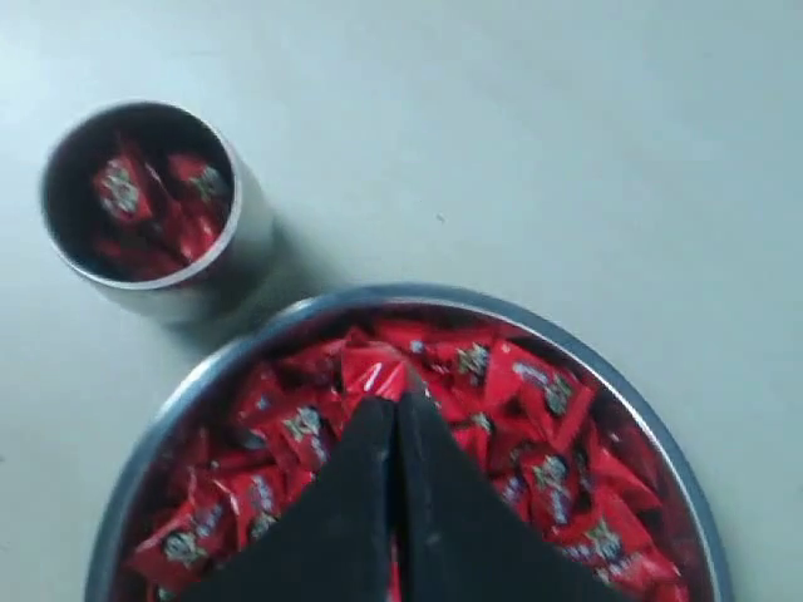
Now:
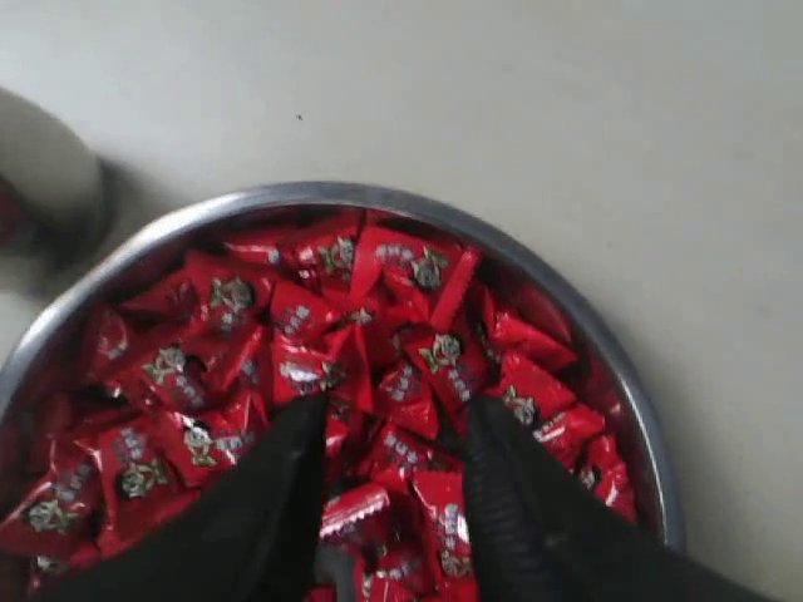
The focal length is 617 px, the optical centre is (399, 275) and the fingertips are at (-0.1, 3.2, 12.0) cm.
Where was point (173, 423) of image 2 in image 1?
[307, 482]
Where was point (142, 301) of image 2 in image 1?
[295, 361]
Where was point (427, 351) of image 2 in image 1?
[538, 469]
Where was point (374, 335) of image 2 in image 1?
[495, 443]
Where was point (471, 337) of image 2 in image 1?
[571, 463]
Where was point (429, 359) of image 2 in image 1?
[539, 476]
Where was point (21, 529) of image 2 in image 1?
[156, 555]
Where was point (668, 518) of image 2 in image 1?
out of view
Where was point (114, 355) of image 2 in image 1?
[262, 405]
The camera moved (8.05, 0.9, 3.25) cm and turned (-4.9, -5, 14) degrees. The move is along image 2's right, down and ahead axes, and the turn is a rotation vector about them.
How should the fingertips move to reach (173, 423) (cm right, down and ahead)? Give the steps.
Match in image 1: (307, 482)
Lens distortion: small
Without the rotation = (307, 482) rotated by (4.9, 5, -14) degrees = (407, 433)
Disparity in x = 407 - 173 = 234 px
Pixels from centre = 407 - 399 = 8 px
Depth = (focal length * move right - pixels from centre * move ahead) / disparity = (617 * 8.05 - 8 * 3.25) / 234 = (4966.85 - 26) / 234 = 4940.85 / 234 = 21.1 cm
Right of the camera = (x - centre x) * depth / focal length = (173 - 399) * 21.1 / 617 = -7.7 cm
Down from the camera = (y - centre y) * depth / focal length = (423 - 275) * 21.1 / 617 = 5.1 cm
From the fingertips = (right, down, depth) - fingertips = (-7.7, 5.1, 21.1) - (-0.1, 3.2, 12.0) = (-7.6, 1.9, 9.1) cm
Between the fingers? no
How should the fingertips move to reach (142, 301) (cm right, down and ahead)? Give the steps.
Match in image 1: (295, 361)
Lens distortion: small
Without the rotation = (295, 361) rotated by (4.9, 5, -14) degrees = (367, 323)
Disparity in x = 367 - 142 = 225 px
Pixels from centre = 367 - 399 = -32 px
Depth = (focal length * move right - pixels from centre * move ahead) / disparity = (617 * 8.05 - (-32) * 3.25) / 225 = (4966.85 - (-104)) / 225 = 5070.85 / 225 = 22.5 cm
Right of the camera = (x - centre x) * depth / focal length = (142 - 399) * 22.5 / 617 = -9.4 cm
Down from the camera = (y - centre y) * depth / focal length = (301 - 275) * 22.5 / 617 = 0.9 cm
From the fingertips = (right, down, depth) - fingertips = (-9.4, 0.9, 22.5) - (-0.1, 3.2, 12.0) = (-9.3, -2.3, 10.5) cm
Between the fingers? no
